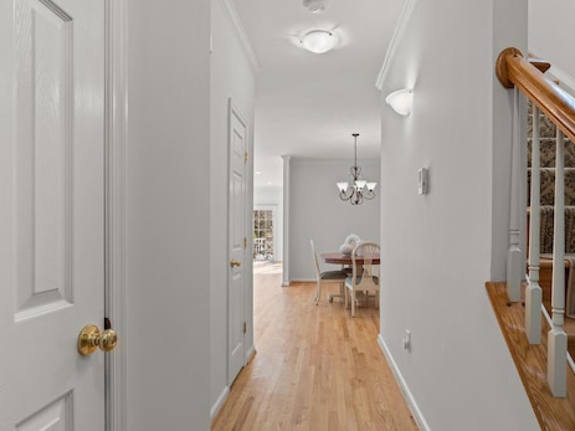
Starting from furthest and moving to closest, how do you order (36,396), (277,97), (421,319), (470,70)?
(277,97) > (421,319) > (470,70) > (36,396)

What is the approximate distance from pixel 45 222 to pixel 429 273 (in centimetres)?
181

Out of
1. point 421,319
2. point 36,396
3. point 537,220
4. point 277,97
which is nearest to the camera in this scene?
point 36,396

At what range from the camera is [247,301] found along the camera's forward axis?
3538 mm

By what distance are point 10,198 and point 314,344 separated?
3548 millimetres

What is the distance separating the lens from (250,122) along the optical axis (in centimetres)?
362

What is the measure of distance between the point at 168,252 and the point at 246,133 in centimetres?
227

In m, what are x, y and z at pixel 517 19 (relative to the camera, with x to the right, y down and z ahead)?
(0.80, -0.68, 1.32)

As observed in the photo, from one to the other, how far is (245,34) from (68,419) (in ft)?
9.39

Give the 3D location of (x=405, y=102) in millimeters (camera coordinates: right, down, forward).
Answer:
(786, -747, 2561)

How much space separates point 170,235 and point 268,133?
5138mm

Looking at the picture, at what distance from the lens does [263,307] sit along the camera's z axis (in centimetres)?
596

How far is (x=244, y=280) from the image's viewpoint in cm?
340

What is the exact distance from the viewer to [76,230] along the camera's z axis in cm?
95

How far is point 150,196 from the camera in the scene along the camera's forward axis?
126 centimetres

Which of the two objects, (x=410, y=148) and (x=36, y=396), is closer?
(x=36, y=396)

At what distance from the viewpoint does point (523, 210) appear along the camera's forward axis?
4.14ft

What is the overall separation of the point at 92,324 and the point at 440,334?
60.8 inches

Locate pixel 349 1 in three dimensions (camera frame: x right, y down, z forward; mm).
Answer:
(412, -1393, 2573)

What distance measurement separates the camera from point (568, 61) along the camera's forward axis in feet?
8.91

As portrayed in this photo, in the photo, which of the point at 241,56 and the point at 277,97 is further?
the point at 277,97

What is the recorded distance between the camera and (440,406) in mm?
1850

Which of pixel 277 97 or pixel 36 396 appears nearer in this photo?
pixel 36 396
